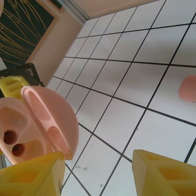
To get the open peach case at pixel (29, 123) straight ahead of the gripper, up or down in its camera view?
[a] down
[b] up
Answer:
b
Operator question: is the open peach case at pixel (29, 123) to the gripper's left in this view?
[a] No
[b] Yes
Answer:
b
